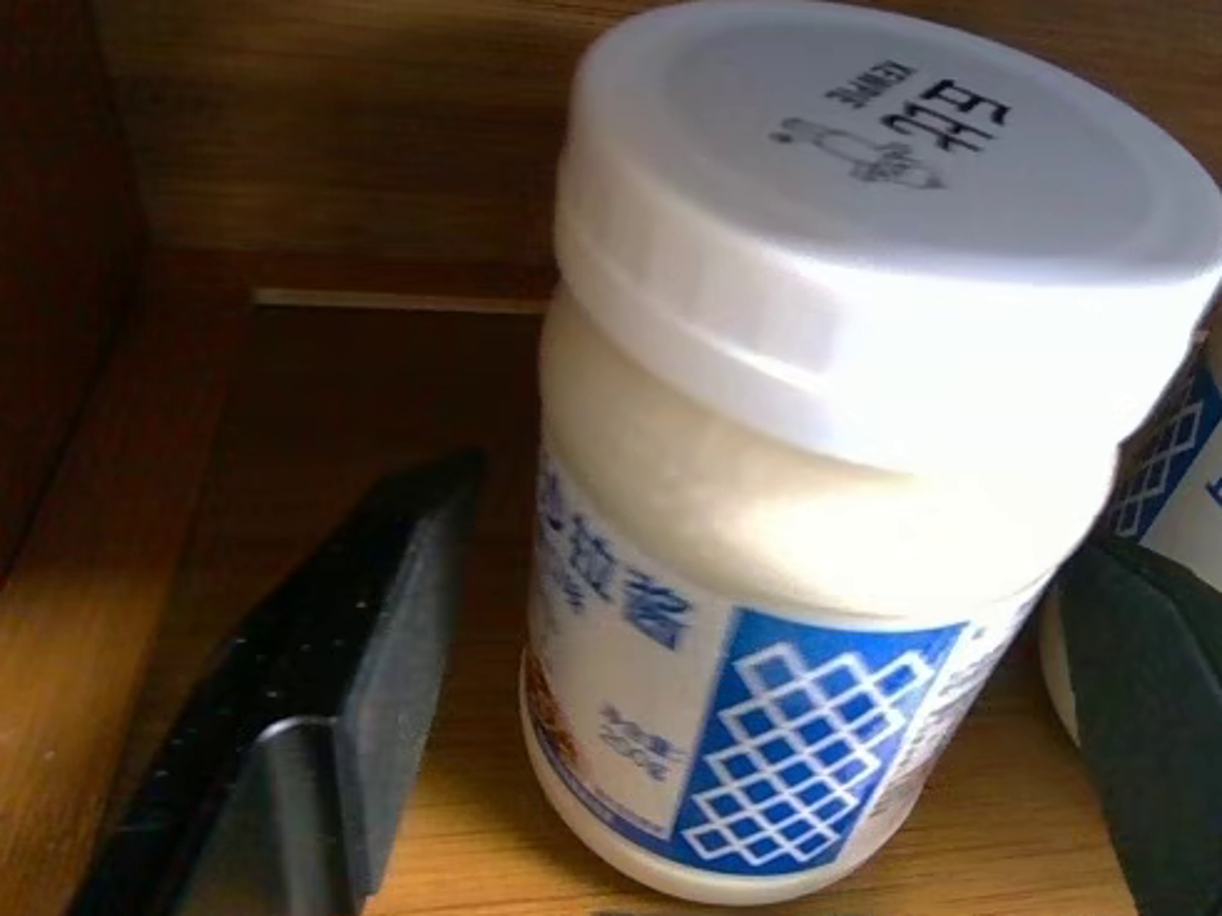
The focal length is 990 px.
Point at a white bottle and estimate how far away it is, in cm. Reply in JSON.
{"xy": [889, 272], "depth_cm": 6.8}
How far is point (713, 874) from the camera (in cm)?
11.8
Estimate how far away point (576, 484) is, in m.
0.095
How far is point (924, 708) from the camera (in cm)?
10.3
